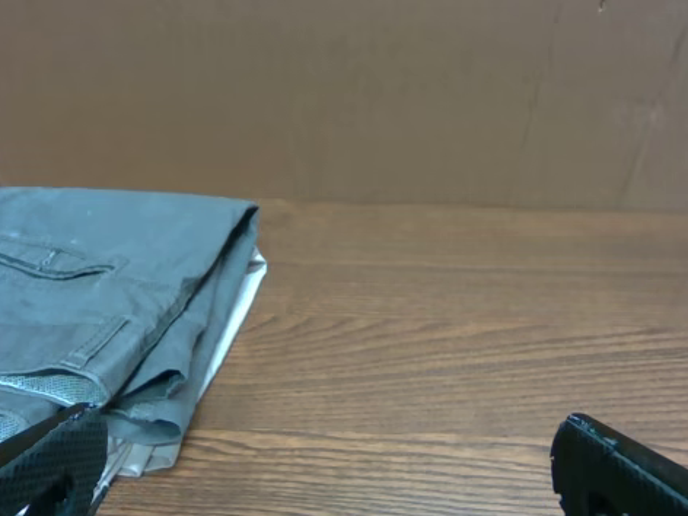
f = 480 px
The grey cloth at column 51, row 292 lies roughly 278 millimeters from the fingertips.
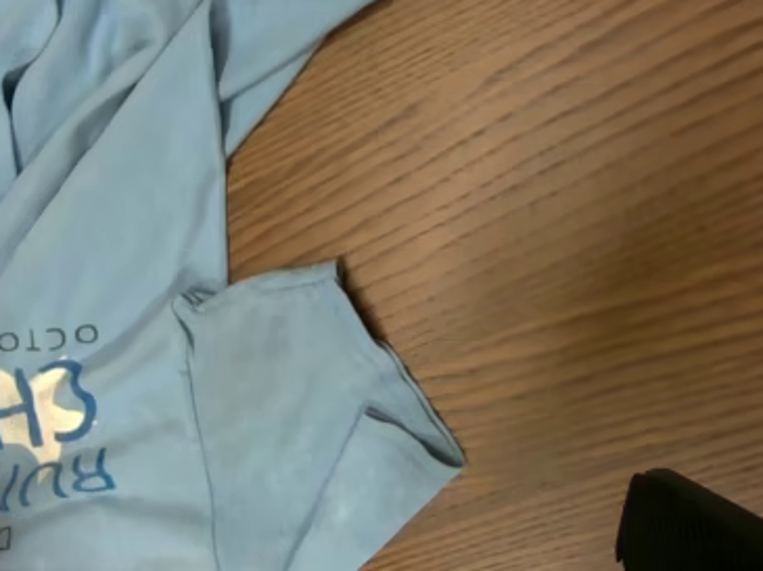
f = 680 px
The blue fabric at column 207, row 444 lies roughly 312 millimeters from the fingertips.
